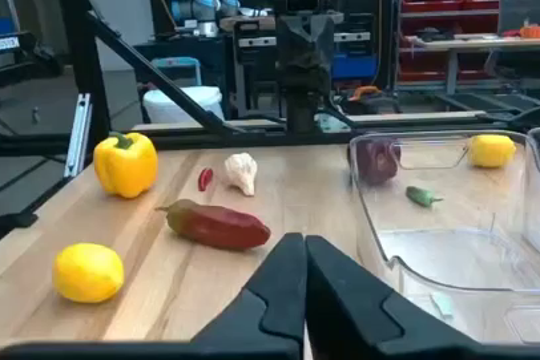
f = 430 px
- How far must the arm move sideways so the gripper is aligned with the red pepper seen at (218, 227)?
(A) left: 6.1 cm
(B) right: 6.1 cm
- A
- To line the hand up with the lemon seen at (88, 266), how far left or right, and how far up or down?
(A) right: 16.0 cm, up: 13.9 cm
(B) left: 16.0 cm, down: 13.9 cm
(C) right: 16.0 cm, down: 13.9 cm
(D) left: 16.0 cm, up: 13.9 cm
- B
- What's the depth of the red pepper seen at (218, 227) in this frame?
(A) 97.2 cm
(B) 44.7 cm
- B
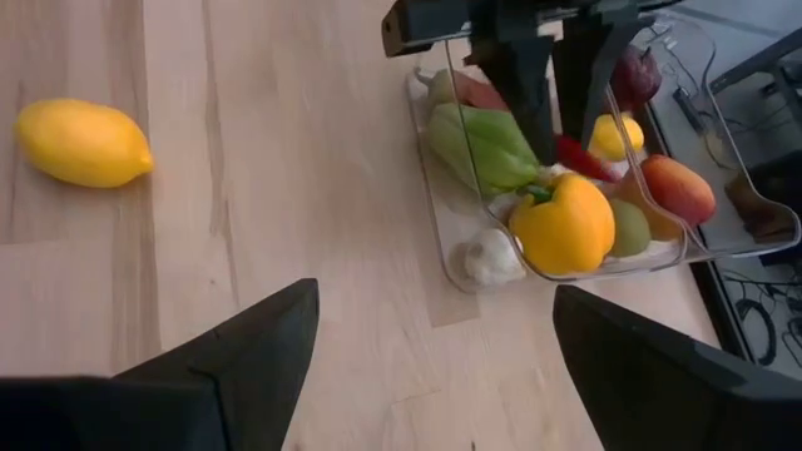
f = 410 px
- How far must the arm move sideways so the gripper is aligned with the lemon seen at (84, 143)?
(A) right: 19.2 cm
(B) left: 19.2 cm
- B
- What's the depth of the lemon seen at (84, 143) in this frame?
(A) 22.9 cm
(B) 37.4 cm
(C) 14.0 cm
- A
